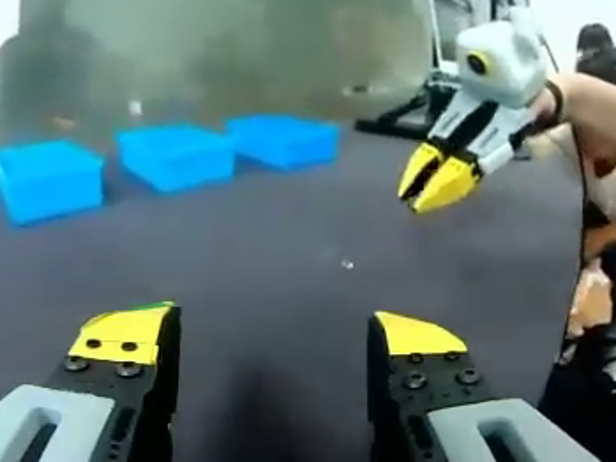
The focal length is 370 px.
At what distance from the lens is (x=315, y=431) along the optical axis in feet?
0.530

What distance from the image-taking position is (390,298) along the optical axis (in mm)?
267

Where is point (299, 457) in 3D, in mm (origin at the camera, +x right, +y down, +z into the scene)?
(-2, 103, 147)

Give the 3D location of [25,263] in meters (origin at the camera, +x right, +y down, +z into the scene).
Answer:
(-0.235, 0.040, 0.252)

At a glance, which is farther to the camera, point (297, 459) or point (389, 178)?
point (389, 178)

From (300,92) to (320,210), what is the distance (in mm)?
590

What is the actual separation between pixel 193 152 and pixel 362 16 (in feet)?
2.690

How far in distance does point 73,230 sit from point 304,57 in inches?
29.35

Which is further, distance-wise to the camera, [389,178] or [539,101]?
[389,178]

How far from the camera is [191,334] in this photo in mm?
218

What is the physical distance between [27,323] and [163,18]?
2.043 ft

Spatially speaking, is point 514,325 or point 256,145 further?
point 256,145

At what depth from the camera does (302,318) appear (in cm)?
24.4

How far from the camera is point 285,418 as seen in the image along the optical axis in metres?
0.168

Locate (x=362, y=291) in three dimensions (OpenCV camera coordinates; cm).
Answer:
(4.1, 4.6, 27.5)

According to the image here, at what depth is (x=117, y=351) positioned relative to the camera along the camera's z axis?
0.267ft

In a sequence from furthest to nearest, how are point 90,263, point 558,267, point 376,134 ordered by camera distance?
point 376,134 → point 558,267 → point 90,263

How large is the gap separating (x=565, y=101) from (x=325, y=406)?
35.7cm

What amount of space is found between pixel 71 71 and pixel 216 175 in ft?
1.139

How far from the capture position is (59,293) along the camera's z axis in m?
0.228

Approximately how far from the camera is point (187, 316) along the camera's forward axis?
234mm

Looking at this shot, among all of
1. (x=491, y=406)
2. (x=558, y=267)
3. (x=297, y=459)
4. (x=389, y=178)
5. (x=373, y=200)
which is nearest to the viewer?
(x=491, y=406)

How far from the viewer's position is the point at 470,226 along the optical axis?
0.386 metres
